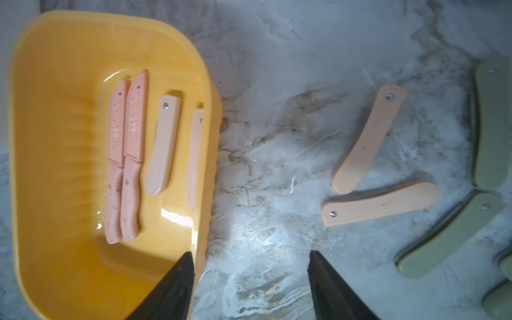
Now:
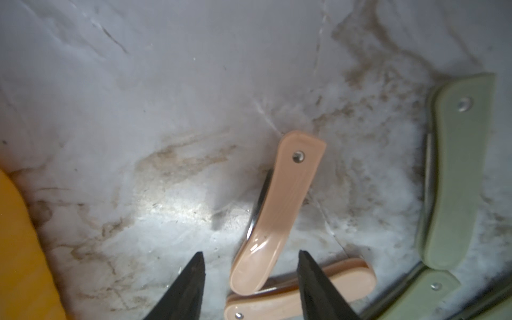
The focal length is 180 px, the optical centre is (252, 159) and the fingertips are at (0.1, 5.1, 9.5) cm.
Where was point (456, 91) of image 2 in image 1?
[487, 65]
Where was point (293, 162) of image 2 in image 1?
[386, 100]
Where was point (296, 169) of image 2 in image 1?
[387, 105]
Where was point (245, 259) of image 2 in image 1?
[345, 167]
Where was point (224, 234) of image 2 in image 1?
[330, 152]
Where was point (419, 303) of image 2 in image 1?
[473, 220]
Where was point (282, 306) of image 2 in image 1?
[367, 207]
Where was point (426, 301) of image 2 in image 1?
[479, 218]
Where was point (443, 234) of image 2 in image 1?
[488, 159]
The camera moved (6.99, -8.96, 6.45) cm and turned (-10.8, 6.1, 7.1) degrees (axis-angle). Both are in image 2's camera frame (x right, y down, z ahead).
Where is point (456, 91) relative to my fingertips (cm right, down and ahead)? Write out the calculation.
Same point in image 1: (487, 65)
Lens distortion: small, but non-square pixels can throw off triangulation
Depth ≈ 7.9 cm
Right of the camera ≈ 9.0 cm
Down from the camera ≈ -2.8 cm
From the fingertips = (right, down, depth) - fingertips = (9.0, -2.8, 7.9) - (0.1, 5.1, 9.5) = (8.9, -7.9, -1.6) cm
Between the fingers? no
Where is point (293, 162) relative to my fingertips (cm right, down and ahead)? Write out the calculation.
Same point in image 1: (386, 100)
Lens distortion: small, but non-square pixels can throw off triangulation
Depth ≈ 8.7 cm
Right of the camera = (x - centre x) × depth / focal length = (293 - 252) × 8.7 / 180 = 2.0 cm
Down from the camera = (y - centre y) × depth / focal length = (162 - 159) × 8.7 / 180 = 0.1 cm
From the fingertips = (right, down, depth) - fingertips = (2.0, 0.1, 8.7) - (0.1, 5.1, 9.5) = (1.9, -5.0, -0.8) cm
Between the fingers? no
